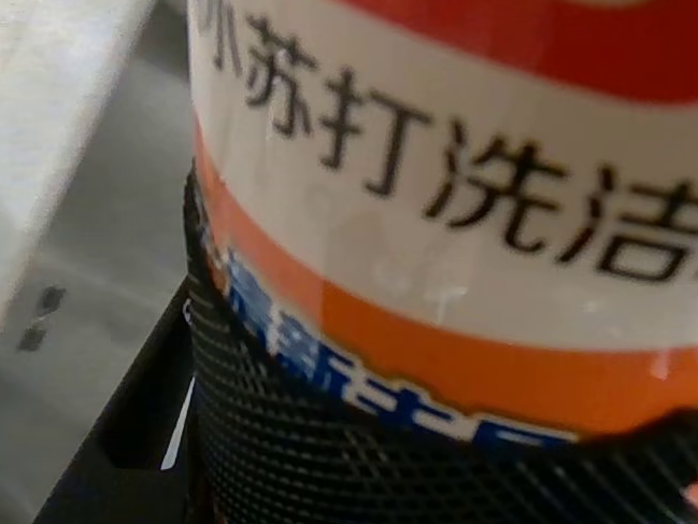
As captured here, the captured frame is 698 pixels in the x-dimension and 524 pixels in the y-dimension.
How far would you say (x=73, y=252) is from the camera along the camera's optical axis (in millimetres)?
461

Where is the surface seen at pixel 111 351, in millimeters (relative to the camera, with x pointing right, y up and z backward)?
(-181, -68, -519)

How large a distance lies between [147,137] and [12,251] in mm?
118

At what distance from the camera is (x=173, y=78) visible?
46.8 cm

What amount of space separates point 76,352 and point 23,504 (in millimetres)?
123

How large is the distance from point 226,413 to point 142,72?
430 millimetres

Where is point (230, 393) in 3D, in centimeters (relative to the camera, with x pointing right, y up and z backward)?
(-1.2, -1.4, -7.2)

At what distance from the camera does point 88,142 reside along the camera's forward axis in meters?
0.458

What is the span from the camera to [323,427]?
0.065 m

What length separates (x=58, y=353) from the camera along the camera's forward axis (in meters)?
0.482

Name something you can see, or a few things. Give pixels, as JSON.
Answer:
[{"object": "soap bottle", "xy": [532, 170]}]

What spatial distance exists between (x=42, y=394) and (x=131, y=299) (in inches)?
3.64

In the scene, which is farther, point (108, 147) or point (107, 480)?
point (108, 147)

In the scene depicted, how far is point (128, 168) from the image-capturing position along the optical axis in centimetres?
47.3

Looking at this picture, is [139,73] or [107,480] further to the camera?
[139,73]

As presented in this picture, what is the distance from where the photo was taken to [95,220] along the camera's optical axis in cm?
46.7

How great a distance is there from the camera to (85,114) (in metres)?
0.458
